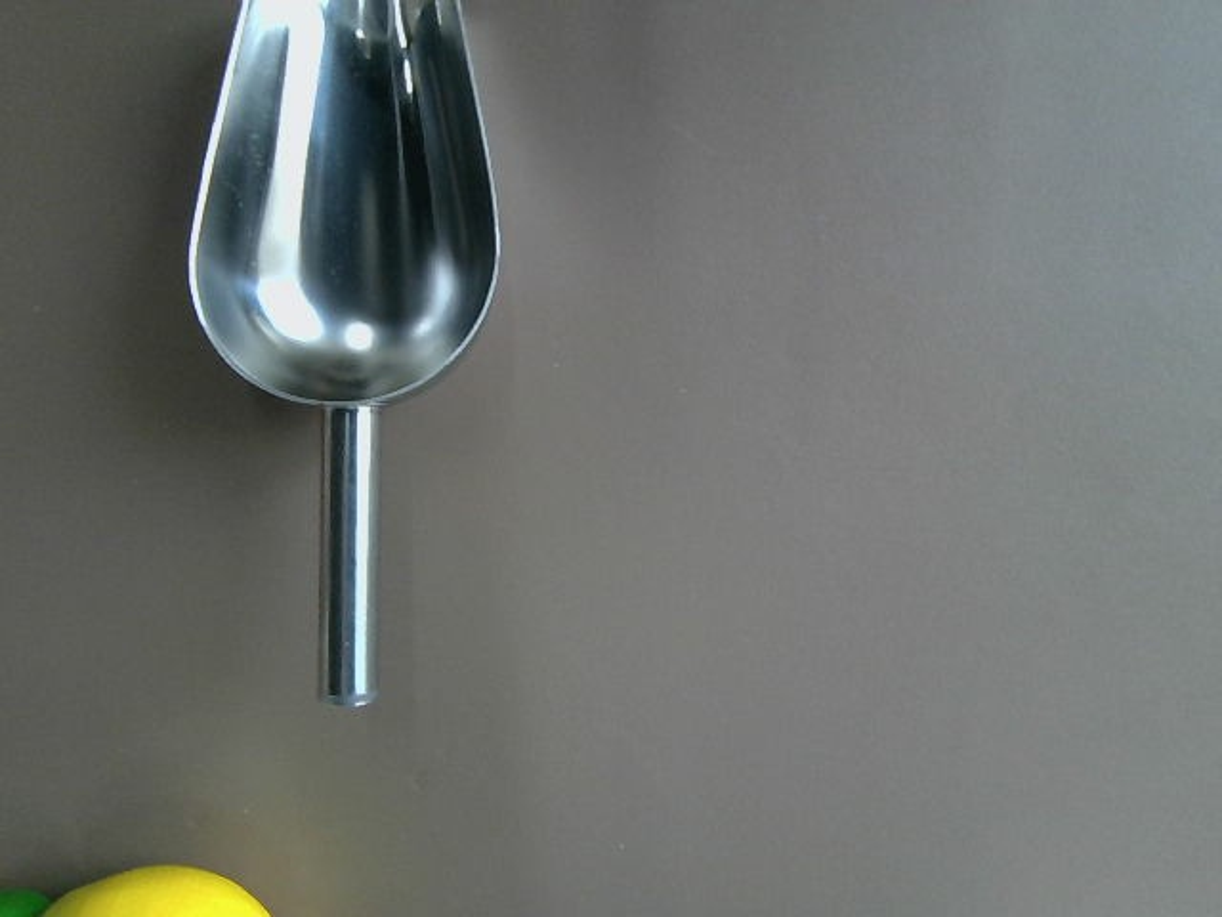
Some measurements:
The width of the straight handle is 17 millimetres.
The object referred to as the straight handle is roughly 96 millimetres long.
The distance between the lens and the straight handle is 283 millimetres.
